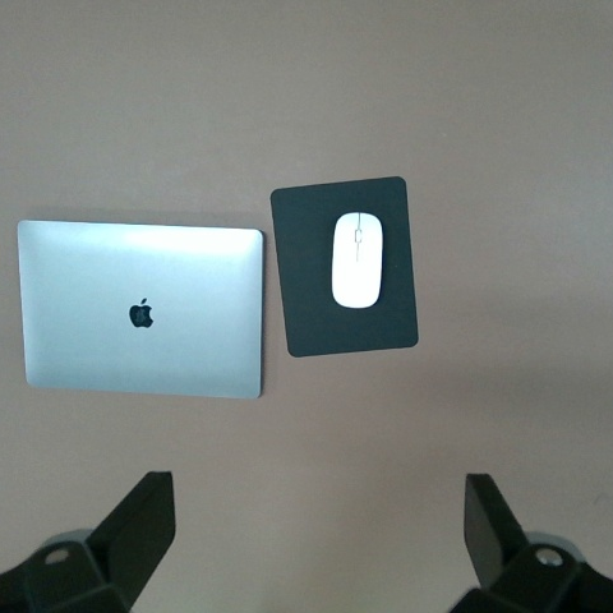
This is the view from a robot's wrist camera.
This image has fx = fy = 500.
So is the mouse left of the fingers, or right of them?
Right.

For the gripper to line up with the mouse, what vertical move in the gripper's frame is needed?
Up 12.1 cm.

